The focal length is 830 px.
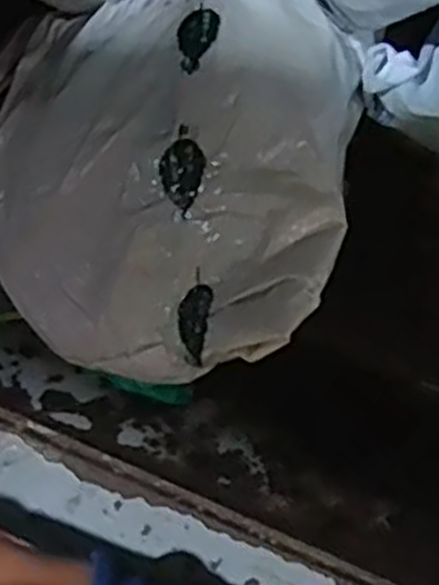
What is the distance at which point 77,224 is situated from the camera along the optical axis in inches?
18.79

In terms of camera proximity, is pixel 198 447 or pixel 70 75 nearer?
pixel 70 75

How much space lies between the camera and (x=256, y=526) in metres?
0.551

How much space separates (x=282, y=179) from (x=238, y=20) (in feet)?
0.376

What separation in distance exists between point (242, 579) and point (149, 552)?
0.060m

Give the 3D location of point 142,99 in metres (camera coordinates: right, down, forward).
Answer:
(-0.045, -0.113, 0.479)

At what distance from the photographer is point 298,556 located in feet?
1.776

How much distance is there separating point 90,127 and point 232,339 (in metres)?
0.168

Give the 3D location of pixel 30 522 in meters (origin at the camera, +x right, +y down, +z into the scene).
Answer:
(-0.120, 0.144, 0.548)

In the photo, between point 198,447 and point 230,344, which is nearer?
point 230,344

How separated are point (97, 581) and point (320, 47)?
1.004 ft

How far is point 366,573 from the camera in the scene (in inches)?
21.17

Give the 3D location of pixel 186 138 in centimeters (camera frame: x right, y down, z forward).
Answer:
(-1.8, -8.4, 45.0)

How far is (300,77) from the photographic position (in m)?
0.437

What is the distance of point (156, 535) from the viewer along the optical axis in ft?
1.789

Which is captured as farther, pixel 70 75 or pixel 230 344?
pixel 70 75

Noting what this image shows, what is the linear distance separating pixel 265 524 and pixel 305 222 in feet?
0.770

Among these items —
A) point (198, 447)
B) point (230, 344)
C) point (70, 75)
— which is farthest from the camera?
point (198, 447)

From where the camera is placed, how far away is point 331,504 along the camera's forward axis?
0.573 m

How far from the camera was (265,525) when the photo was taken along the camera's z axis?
556 mm

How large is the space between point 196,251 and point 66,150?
11.5 centimetres

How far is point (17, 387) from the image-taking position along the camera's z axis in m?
0.599

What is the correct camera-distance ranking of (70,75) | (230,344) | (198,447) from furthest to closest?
(198,447) > (70,75) > (230,344)
